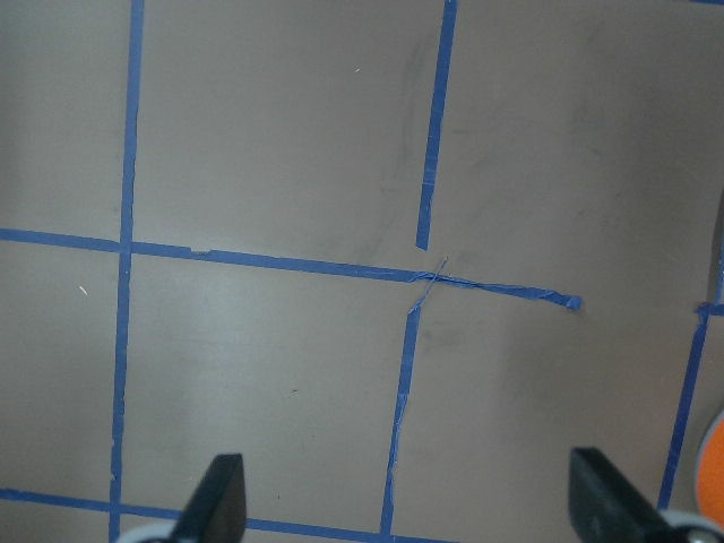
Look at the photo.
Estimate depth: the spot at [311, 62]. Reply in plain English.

Roughly 41 cm.

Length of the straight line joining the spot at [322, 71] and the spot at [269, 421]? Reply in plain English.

Around 29 cm, point to point.

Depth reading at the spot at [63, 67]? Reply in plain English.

It's roughly 41 cm from the lens.

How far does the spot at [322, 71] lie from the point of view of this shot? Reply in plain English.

41 cm or so.

